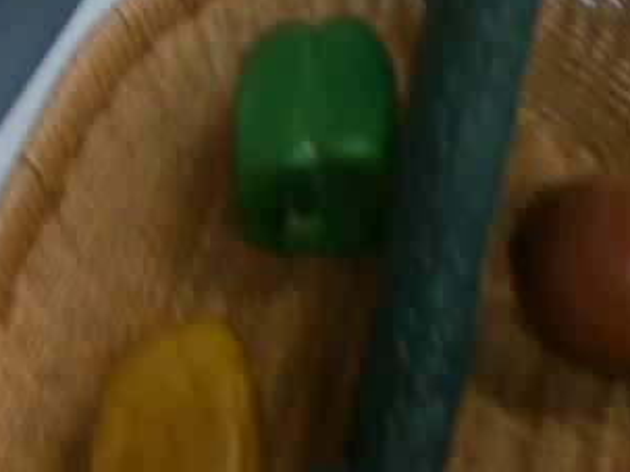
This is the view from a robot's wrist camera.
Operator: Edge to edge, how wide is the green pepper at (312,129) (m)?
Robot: 0.057 m wide.
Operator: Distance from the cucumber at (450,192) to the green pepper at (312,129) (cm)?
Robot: roughly 5.8 cm
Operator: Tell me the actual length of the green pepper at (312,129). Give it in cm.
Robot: 8.4 cm.
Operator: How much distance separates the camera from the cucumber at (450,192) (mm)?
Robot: Estimated at 408 mm.
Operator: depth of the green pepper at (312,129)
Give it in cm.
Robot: About 43.4 cm.
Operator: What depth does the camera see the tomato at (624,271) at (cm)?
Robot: I'd say 40.8 cm.
